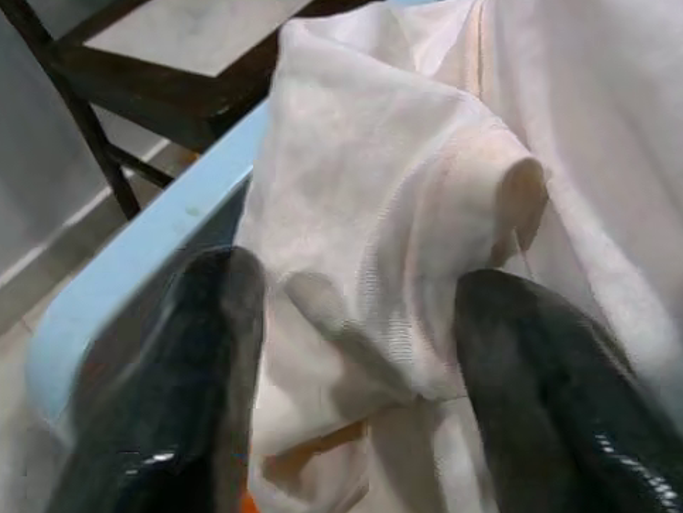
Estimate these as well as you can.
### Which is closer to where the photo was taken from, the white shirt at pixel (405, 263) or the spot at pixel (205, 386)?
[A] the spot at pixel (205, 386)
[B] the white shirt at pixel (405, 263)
[A]

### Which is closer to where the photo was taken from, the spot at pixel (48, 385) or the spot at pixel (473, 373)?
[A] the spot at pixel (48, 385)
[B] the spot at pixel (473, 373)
[B]

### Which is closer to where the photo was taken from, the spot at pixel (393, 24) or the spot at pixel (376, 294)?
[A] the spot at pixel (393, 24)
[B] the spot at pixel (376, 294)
[B]

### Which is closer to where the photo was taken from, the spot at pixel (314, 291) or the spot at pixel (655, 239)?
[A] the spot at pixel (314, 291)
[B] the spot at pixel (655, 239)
[B]

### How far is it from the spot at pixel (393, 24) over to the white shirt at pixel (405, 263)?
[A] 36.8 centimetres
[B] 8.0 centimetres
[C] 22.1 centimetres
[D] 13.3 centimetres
[B]

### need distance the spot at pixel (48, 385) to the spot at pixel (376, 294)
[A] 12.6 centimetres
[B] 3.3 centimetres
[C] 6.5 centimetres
[A]

